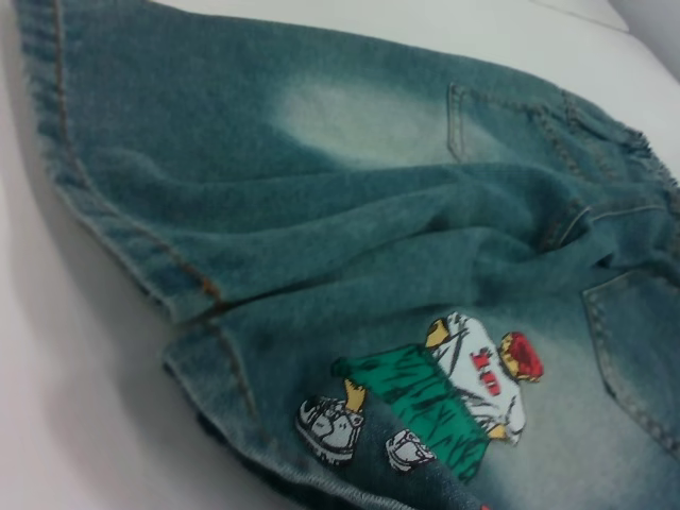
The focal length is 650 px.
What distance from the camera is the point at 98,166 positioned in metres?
0.239

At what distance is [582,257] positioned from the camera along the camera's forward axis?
335 mm

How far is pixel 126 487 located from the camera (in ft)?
0.596

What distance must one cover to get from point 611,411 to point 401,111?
0.201 meters

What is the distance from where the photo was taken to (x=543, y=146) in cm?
46.5

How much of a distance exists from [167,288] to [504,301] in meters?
0.185

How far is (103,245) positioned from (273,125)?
11.7cm

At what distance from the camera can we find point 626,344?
0.367 m

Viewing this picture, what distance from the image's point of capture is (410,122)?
0.384 meters

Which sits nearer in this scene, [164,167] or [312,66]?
[164,167]

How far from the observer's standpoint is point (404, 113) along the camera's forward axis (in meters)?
0.387

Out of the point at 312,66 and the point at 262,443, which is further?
the point at 312,66

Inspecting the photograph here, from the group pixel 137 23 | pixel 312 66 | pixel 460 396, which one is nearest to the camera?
pixel 460 396

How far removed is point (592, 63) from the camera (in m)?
0.672

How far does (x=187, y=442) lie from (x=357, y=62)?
0.262m

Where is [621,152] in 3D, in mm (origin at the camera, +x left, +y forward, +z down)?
(-228, 519, -84)

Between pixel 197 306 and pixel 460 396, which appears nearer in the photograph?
pixel 197 306

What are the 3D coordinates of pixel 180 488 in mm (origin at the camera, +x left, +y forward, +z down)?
(44, 189, 67)

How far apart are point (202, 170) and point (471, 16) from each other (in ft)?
1.239

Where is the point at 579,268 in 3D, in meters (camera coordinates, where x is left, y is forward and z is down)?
(-0.134, 0.354, 0.006)

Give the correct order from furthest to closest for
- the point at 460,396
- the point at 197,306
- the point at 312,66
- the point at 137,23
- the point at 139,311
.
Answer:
the point at 312,66
the point at 137,23
the point at 460,396
the point at 139,311
the point at 197,306

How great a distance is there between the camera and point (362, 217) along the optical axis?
0.238 metres

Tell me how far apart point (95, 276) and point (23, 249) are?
23mm
